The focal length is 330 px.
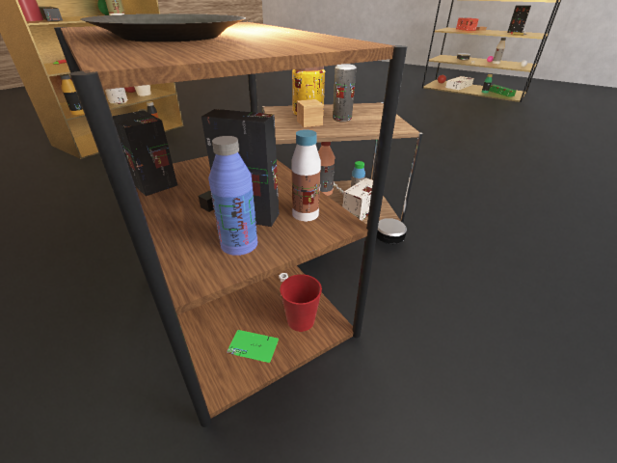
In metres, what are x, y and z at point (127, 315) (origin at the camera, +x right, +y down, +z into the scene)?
(-0.383, 0.179, 0.705)

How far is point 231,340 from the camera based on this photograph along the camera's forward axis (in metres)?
0.643

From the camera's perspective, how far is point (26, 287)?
2.516 ft

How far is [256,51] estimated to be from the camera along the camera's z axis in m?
0.329

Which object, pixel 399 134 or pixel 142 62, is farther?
pixel 399 134

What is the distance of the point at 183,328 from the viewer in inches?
26.20

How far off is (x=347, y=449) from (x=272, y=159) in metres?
0.446

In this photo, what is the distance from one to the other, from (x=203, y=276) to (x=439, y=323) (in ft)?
1.666

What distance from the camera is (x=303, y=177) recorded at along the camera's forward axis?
0.490 metres

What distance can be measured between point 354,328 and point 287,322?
5.26 inches

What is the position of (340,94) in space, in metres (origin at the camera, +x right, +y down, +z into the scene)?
(0.083, -0.352, 0.852)

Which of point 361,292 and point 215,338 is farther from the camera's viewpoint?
point 215,338

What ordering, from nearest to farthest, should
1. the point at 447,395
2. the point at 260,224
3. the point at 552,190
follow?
1. the point at 260,224
2. the point at 447,395
3. the point at 552,190

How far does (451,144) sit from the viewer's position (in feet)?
5.038

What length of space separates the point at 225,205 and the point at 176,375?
14.40 inches

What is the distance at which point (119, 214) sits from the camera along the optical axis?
40.22 inches

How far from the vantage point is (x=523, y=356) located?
2.089 feet
